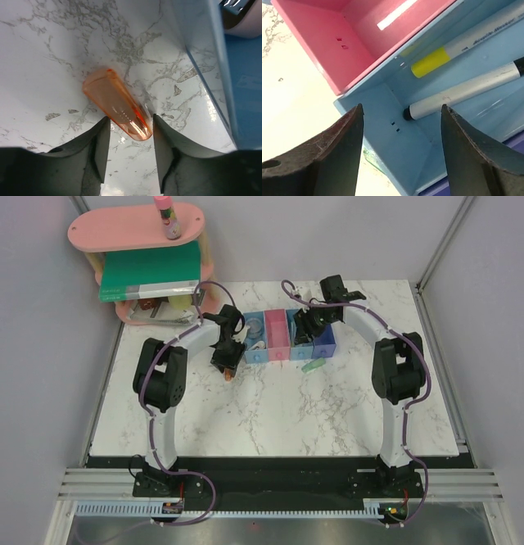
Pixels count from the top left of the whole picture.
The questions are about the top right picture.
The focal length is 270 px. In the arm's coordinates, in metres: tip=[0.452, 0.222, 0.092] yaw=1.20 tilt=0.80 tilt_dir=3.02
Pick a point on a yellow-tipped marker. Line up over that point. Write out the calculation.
Yellow-tipped marker: pixel (495, 25)
Where the gripper would land: (423, 94)
Offset right in the picture ≈ 0.054 m
Offset up in the picture ≈ 0.053 m
Picture right, in the arm's axes = (cos(yaw), sin(yaw)) = (cos(1.20), sin(1.20)) = (0.362, 0.932)
Picture up, in the arm's axes = (-sin(yaw), cos(yaw)) = (-0.932, 0.362)
Move = offset right × picture right + offset up × picture up = 0.054 × (0.362, 0.932) + 0.053 × (-0.932, 0.362) = (-0.030, 0.070) m
Goal = tip + move = (0.452, 0.222) + (-0.030, 0.070) = (0.422, 0.292) m
Distance to move = √((-0.030)² + 0.070²) = 0.076 m
Lined up to begin with (within 0.02 m)? 0.076 ≥ 0.02, so no
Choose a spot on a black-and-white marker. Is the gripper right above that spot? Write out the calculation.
Black-and-white marker: pixel (482, 84)
Where the gripper would land: (423, 94)
Offset right in the picture ≈ 0.045 m
Offset up in the picture ≈ 0.010 m
Picture right, in the arm's axes = (cos(yaw), sin(yaw)) = (cos(1.20), sin(1.20)) = (0.362, 0.932)
Picture up, in the arm's axes = (-sin(yaw), cos(yaw)) = (-0.932, 0.362)
Move = offset right × picture right + offset up × picture up = 0.045 × (0.362, 0.932) + 0.010 × (-0.932, 0.362) = (0.007, 0.046) m
Goal = tip + move = (0.452, 0.222) + (0.007, 0.046) = (0.459, 0.268) m
Distance to move = √(0.007² + 0.046²) = 0.047 m
Lined up (within 0.02 m)? 0.047 ≥ 0.02, so no
